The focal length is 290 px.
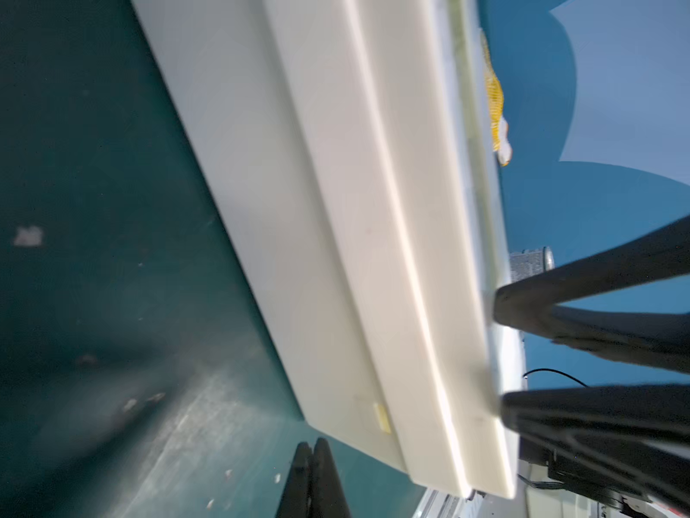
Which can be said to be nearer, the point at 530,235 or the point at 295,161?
the point at 295,161

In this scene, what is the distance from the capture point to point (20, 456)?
0.071 meters

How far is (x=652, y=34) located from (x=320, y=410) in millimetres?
645

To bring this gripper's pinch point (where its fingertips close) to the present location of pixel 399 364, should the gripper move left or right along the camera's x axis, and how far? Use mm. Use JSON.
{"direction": "right", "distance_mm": 28}

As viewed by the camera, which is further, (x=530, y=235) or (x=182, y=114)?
(x=530, y=235)

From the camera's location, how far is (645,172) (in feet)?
1.623

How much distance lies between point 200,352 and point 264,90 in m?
0.095

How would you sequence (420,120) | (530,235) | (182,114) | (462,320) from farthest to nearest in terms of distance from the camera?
(530,235)
(182,114)
(462,320)
(420,120)

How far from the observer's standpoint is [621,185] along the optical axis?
1.671ft

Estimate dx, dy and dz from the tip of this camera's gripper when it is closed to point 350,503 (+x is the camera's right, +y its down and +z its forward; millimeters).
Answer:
(14, 95, 93)

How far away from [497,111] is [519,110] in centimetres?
11.2

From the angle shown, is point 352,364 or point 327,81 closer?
point 327,81

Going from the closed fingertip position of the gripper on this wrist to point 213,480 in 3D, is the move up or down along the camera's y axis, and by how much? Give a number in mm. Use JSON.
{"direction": "down", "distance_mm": 34}

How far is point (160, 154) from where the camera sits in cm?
10.6

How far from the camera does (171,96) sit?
0.351 ft

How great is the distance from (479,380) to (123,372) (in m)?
0.119

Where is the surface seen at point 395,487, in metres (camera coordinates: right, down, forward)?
(0.039, 0.172, 0.230)

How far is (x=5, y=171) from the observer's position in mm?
73

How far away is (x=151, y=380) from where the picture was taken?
0.099 meters

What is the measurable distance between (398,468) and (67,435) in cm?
12.0

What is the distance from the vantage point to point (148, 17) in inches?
3.80

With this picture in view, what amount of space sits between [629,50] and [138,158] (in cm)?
65.2

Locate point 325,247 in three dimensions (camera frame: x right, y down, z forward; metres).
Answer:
(-0.007, -0.003, 0.094)

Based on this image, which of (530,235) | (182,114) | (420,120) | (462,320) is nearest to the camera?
(420,120)

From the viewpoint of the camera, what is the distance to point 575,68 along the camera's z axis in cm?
50.3

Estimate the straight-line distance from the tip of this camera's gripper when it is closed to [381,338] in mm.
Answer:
38

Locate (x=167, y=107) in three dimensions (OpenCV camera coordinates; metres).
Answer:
(-0.070, -0.056, 0.109)
